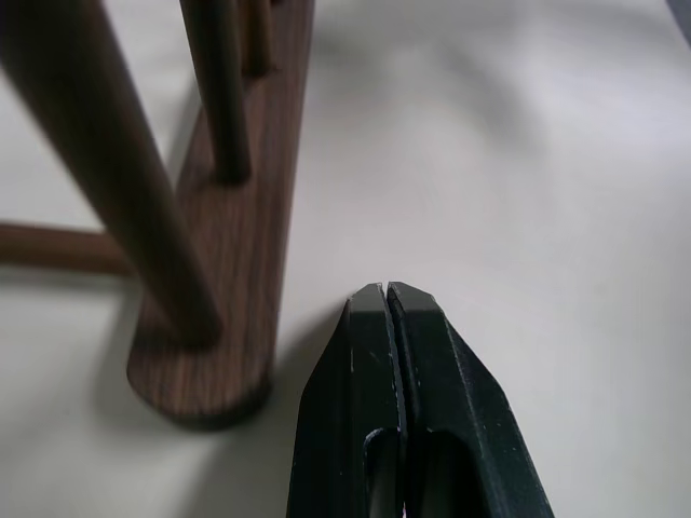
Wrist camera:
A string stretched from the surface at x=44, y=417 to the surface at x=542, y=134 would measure 6.4 inches.
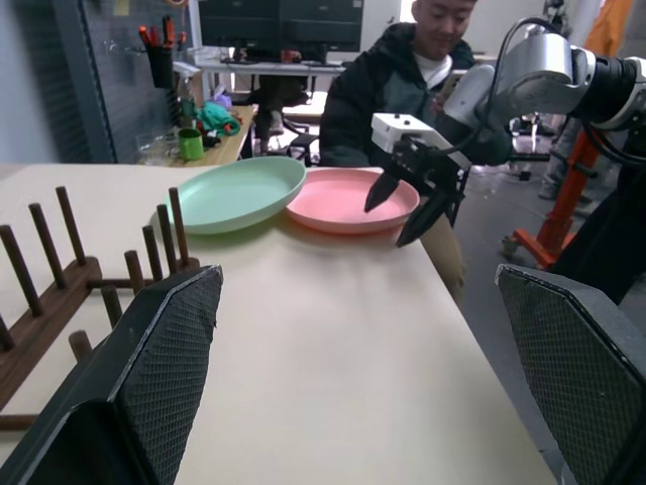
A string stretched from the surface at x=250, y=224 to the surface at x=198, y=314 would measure 15.0 inches.
